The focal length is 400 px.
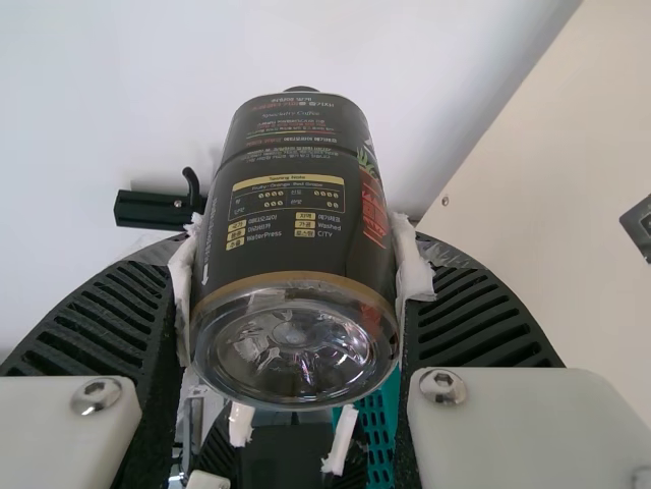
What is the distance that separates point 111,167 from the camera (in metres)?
0.566

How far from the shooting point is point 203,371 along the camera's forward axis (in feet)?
0.327

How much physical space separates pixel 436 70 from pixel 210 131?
0.979ft

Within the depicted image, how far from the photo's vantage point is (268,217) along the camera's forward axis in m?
0.099

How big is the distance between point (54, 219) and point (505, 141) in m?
0.684

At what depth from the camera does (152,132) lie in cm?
52.6

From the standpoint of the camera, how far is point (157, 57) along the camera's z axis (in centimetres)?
44.3

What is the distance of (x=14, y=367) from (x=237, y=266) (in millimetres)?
45

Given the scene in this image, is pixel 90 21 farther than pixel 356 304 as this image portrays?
Yes

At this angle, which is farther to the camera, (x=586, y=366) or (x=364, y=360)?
(x=586, y=366)

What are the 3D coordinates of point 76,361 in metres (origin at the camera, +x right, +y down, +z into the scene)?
(-0.047, 0.022, 0.075)

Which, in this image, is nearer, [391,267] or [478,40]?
[391,267]

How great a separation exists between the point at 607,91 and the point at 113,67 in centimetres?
50.4

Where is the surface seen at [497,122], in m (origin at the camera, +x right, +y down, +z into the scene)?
(0.208, -0.147, 0.482)

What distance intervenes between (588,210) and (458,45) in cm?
23.3

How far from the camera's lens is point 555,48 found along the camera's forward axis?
40.3 centimetres

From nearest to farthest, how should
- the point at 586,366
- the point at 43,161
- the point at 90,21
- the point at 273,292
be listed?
the point at 273,292, the point at 586,366, the point at 90,21, the point at 43,161

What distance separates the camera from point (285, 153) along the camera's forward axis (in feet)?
0.370

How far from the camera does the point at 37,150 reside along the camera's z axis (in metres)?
0.537

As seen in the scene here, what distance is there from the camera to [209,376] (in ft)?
0.331

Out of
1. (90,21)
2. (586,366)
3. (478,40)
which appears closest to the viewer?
(586,366)

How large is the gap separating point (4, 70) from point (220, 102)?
0.236 meters

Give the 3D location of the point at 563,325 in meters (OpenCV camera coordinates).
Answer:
(0.225, 0.077, 0.376)
